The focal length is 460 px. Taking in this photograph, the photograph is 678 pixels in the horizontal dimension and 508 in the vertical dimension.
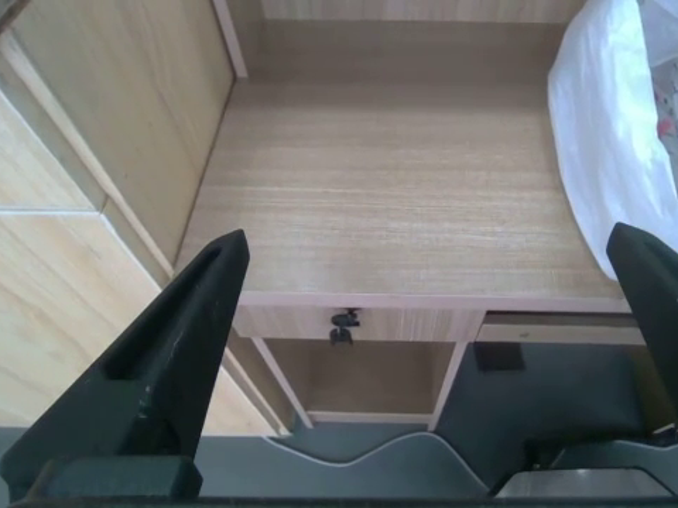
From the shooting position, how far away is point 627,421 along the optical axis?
3.122 ft

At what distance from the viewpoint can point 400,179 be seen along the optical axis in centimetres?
49.3

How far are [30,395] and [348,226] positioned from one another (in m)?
0.598

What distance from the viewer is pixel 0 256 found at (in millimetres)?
407

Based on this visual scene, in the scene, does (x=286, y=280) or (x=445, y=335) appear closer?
(x=286, y=280)

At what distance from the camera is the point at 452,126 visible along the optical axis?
1.759ft

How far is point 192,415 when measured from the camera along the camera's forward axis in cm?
9.5

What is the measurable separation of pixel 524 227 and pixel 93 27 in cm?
38.4

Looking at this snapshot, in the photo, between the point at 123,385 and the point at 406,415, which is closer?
the point at 123,385

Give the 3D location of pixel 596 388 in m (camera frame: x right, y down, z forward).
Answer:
(0.569, 0.300, 0.997)

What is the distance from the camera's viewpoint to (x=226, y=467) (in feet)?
3.169

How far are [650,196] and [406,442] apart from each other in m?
0.784

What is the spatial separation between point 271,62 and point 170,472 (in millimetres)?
619

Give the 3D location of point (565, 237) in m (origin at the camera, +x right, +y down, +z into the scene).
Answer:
(0.218, -0.016, 0.441)

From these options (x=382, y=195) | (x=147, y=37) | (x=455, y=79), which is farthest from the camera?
(x=455, y=79)

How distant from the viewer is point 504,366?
1039 millimetres

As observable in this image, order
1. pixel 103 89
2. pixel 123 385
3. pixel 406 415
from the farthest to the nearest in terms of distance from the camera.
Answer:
1. pixel 406 415
2. pixel 103 89
3. pixel 123 385

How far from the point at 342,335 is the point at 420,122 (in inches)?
10.24

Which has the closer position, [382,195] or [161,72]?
[161,72]

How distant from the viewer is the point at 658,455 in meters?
0.908

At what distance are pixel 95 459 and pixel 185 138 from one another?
442mm

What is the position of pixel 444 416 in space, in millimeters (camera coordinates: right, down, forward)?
(222, 349, 988)

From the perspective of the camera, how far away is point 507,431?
962mm
